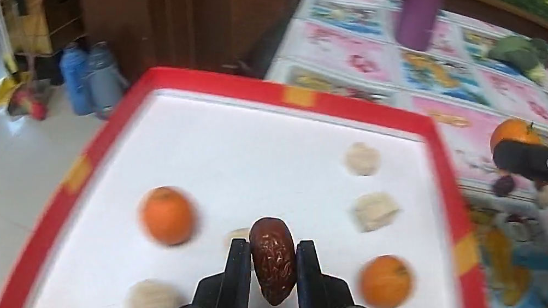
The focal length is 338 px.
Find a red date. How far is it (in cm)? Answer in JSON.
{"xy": [273, 259], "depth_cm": 11.7}
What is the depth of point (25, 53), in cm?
157.7
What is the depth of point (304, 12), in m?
0.523
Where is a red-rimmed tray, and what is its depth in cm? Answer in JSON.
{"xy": [447, 177], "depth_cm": 24.0}
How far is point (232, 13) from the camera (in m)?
1.391
